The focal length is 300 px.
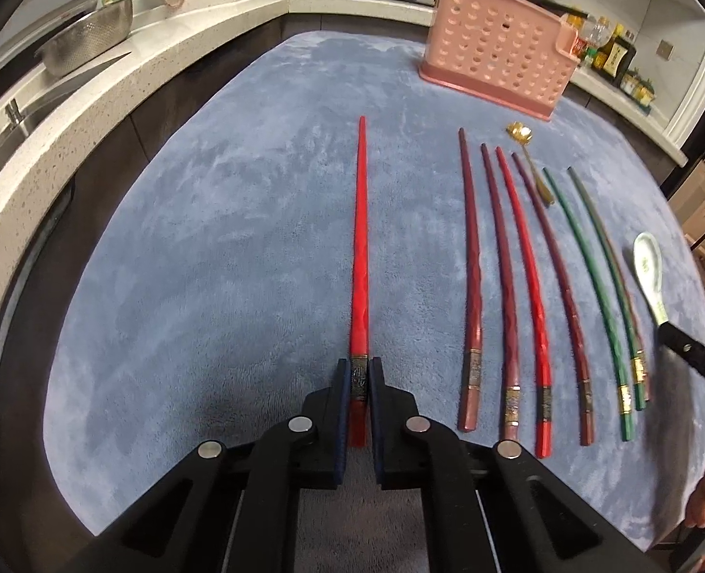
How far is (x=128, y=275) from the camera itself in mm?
144

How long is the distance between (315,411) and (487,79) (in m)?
0.374

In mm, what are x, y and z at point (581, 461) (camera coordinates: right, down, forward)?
(133, 102, 110)

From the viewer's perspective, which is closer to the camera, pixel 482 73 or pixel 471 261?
pixel 471 261

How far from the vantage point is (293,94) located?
0.797ft

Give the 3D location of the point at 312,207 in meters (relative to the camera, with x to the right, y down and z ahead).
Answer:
(-0.024, -0.048, 0.174)

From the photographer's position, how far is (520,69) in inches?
9.23

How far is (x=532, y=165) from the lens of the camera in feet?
0.729

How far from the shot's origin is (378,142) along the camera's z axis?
0.688 feet

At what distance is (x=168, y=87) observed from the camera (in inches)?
9.64

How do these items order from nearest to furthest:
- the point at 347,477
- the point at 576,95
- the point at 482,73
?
the point at 347,477 < the point at 482,73 < the point at 576,95

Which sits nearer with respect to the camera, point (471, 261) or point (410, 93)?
point (471, 261)

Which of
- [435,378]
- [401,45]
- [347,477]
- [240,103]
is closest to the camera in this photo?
[347,477]

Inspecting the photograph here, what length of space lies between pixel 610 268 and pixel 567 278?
0.234 feet

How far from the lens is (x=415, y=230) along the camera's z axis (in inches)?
6.74

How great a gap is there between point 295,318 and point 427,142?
177mm

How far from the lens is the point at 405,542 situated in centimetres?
9.5

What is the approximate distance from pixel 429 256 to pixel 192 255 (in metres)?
0.137

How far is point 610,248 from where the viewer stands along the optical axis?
184 millimetres

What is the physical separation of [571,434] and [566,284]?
0.096m

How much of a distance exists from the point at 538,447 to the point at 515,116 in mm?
343

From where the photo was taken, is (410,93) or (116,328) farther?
(410,93)

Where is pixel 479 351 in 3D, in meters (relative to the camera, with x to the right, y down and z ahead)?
(0.064, 0.032, 0.136)
